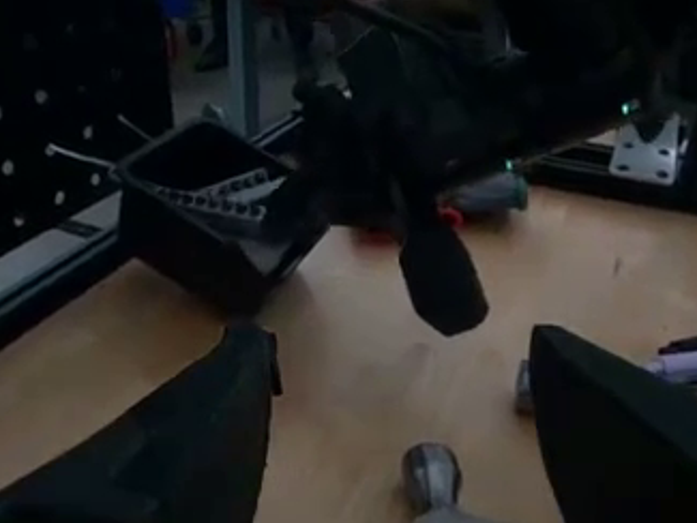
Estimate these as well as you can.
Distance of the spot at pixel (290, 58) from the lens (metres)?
3.280 metres

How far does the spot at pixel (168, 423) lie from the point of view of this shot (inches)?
2.8 inches

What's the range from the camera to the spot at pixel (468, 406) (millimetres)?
361 millimetres

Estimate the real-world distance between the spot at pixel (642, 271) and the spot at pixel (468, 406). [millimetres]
199 millimetres

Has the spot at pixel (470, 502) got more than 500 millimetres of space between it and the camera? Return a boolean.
false

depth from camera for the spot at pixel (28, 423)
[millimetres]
336 millimetres

